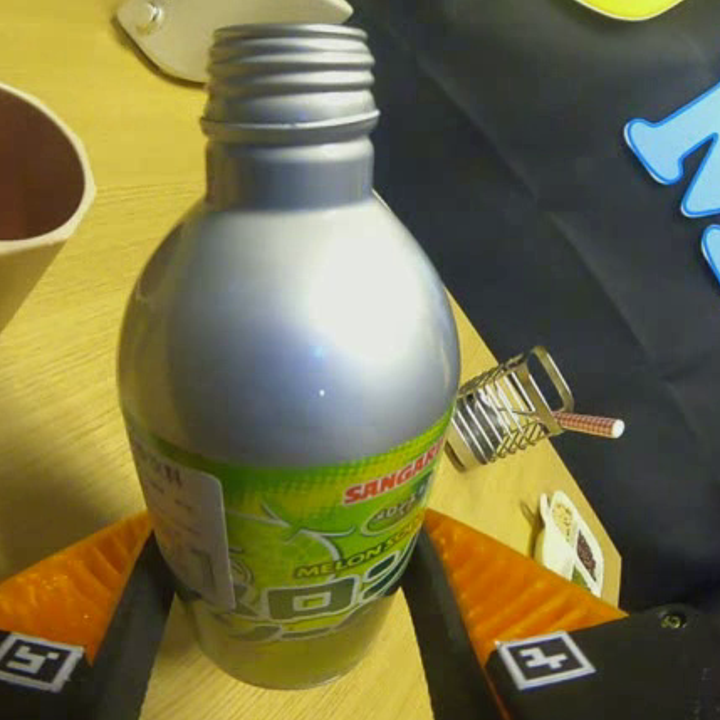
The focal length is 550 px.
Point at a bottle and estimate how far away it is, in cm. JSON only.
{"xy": [291, 348], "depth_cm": 7.7}
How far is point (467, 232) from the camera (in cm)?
74.9
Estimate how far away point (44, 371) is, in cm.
24.5
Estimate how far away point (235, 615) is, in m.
0.106
